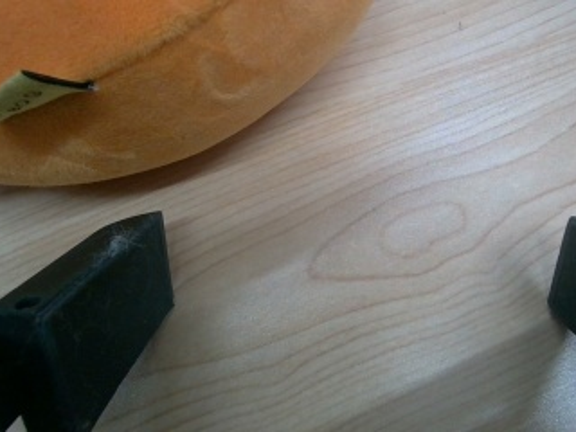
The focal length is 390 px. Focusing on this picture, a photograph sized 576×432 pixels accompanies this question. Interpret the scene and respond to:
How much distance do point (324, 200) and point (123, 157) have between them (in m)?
0.05

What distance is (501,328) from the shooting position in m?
0.09

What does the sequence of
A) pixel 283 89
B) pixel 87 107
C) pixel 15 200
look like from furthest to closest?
1. pixel 15 200
2. pixel 283 89
3. pixel 87 107

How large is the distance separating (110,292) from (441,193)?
8.3cm

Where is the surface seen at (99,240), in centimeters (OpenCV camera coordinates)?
(-3.5, 0.5, 7.6)

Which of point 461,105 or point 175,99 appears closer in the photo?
point 175,99

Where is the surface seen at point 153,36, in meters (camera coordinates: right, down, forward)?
(-0.021, -0.028, 0.064)

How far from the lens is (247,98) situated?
84 mm

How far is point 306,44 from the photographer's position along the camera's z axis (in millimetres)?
84

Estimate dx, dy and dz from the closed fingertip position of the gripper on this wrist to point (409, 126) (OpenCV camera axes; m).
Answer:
(0.017, -0.034, 0.003)

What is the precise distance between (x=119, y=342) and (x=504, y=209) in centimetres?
9.6

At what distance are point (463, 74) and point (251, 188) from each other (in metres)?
0.08

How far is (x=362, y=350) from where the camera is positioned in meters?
0.09

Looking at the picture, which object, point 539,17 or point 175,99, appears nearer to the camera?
point 175,99

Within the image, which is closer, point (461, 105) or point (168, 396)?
point (168, 396)

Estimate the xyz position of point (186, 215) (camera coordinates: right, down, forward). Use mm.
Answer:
(-27, 0, 108)

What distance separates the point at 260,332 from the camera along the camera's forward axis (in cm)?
9.3

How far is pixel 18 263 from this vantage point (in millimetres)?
106

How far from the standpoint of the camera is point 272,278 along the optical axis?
0.10m

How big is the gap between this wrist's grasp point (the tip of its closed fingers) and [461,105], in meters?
0.05

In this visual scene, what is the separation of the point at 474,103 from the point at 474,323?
0.07 meters

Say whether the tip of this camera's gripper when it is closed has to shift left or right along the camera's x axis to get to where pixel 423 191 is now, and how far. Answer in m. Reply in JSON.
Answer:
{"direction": "right", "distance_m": 0.018}

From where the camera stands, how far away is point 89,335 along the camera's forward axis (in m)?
0.06

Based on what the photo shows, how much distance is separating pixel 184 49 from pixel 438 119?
7.9 centimetres

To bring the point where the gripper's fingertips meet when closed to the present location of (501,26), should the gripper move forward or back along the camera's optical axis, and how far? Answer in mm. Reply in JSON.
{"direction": "forward", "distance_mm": 19}

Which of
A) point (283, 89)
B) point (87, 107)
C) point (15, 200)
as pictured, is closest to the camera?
point (87, 107)

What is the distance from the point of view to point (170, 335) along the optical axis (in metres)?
0.10
